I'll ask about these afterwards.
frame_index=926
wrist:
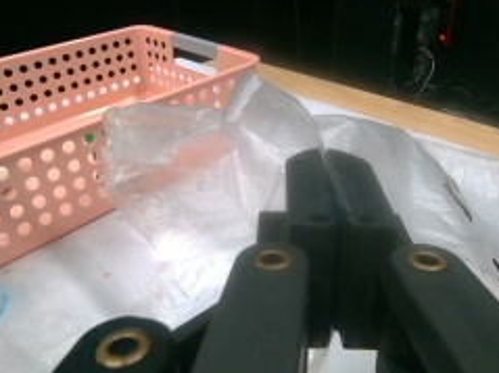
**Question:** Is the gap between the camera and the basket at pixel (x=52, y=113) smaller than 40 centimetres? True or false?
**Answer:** false

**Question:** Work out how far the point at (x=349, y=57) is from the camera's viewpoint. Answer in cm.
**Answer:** approx. 158.3 centimetres

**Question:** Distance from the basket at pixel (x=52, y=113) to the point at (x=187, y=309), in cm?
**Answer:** approx. 32.6 centimetres

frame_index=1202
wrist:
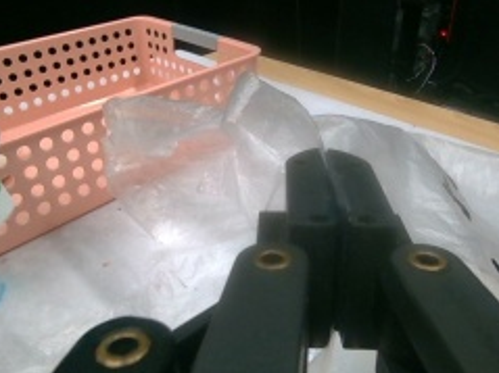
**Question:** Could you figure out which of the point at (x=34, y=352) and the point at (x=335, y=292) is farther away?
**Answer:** the point at (x=34, y=352)

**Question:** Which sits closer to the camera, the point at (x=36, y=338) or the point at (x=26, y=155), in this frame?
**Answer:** the point at (x=36, y=338)

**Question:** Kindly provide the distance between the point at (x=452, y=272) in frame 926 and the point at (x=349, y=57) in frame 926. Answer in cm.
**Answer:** approx. 162.2 centimetres

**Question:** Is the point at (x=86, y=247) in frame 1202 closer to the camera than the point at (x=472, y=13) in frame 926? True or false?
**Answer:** true

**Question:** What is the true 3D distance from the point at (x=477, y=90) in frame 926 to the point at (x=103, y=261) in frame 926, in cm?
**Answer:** approx. 181.1 centimetres

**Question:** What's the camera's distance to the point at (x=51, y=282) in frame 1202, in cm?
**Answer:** approx. 30.3 centimetres

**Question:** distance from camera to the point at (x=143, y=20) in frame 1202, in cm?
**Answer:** approx. 52.8 centimetres

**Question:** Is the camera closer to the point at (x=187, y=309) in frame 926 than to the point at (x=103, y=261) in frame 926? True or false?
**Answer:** true

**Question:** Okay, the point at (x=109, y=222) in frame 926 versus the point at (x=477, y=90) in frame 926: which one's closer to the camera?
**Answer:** the point at (x=109, y=222) in frame 926

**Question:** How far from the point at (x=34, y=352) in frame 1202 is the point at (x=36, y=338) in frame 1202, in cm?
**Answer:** approx. 1.0 centimetres

